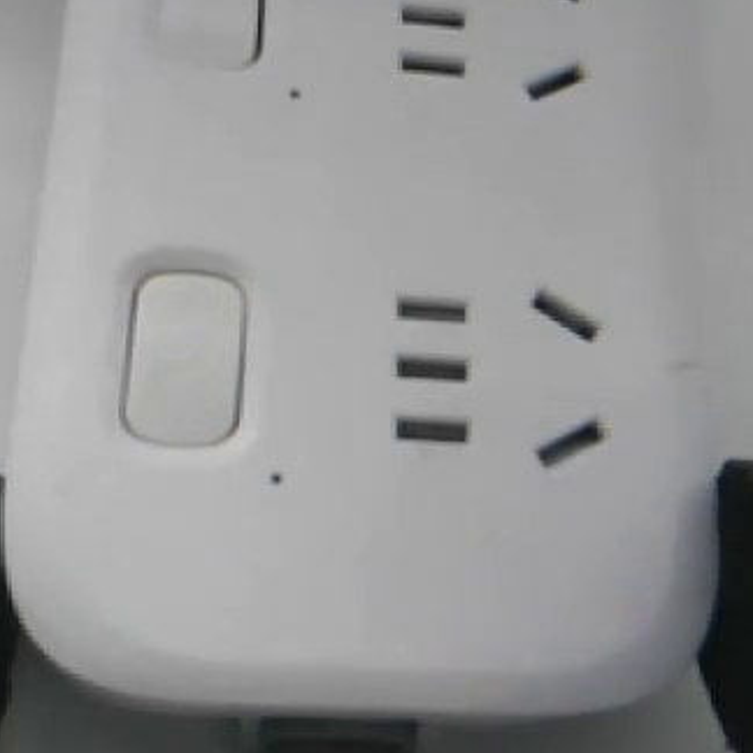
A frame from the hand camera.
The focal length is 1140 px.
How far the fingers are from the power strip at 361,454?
Around 0.017 m, I'd say.
